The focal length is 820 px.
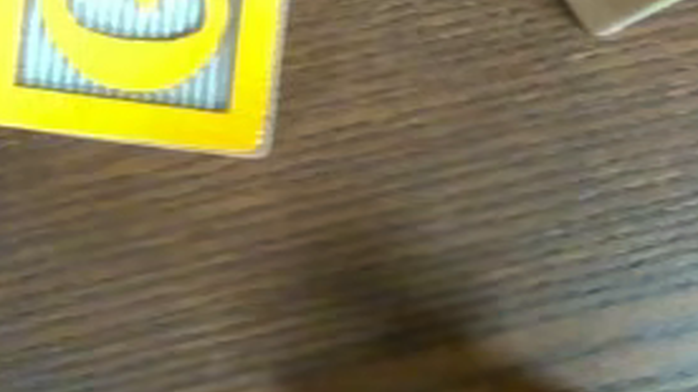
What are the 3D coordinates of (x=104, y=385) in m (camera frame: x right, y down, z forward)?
(-0.035, 0.028, 0.122)

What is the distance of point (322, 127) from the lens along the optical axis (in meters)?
0.123

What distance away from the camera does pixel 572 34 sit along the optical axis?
0.411ft

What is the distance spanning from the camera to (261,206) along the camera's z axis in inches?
4.85

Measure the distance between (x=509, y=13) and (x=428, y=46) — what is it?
0.044 feet

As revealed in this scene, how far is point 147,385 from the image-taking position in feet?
0.400

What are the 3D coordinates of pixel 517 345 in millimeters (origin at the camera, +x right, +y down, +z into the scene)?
(26, 23, 125)

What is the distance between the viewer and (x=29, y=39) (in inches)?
3.63

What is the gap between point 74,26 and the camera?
0.303ft

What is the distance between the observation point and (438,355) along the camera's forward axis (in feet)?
0.408

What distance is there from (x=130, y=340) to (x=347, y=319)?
0.104 feet

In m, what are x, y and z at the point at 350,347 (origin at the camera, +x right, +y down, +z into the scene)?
(0.000, 0.023, 0.124)

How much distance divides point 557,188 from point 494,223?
0.011 meters

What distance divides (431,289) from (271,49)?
48mm

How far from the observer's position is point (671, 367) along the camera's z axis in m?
0.126

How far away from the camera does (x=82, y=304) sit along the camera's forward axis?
12.2 centimetres

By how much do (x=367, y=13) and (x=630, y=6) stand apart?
3.8cm

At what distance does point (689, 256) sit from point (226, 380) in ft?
0.244
